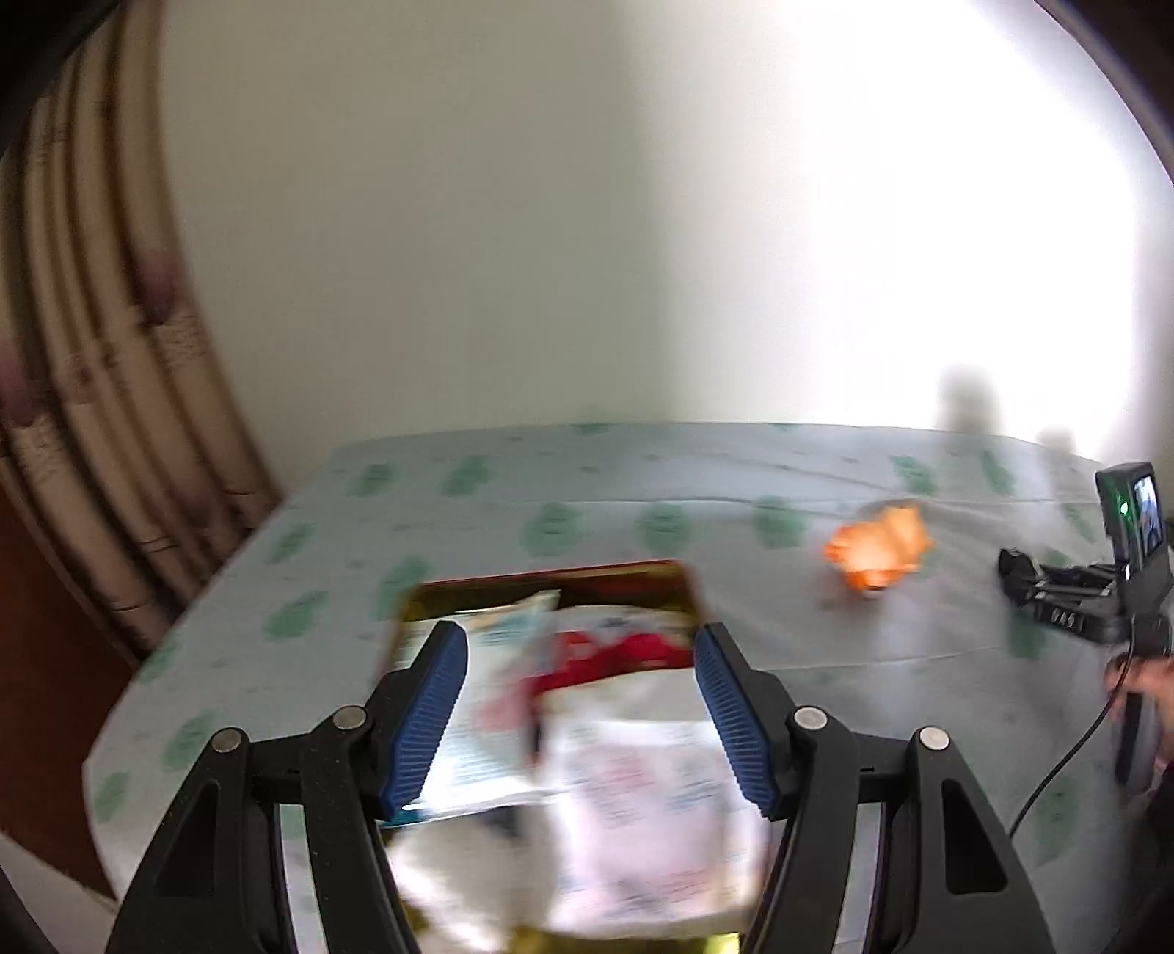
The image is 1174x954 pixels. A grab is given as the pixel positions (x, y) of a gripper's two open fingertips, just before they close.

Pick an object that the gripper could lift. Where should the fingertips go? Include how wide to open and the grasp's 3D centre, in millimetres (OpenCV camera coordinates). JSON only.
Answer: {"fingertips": [[824, 569], [922, 556]], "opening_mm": 90, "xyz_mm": [214, 40, 271]}

